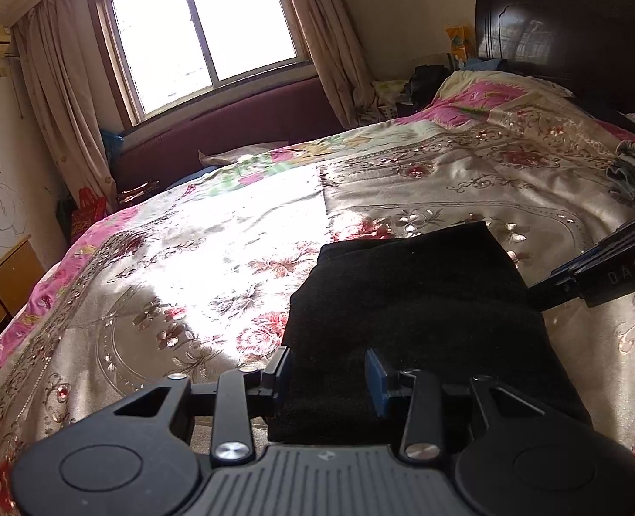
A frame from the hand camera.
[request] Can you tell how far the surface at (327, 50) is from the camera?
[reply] 6.1 feet
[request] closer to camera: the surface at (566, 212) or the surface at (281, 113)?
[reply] the surface at (566, 212)
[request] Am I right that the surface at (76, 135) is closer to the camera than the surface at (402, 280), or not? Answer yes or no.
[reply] no
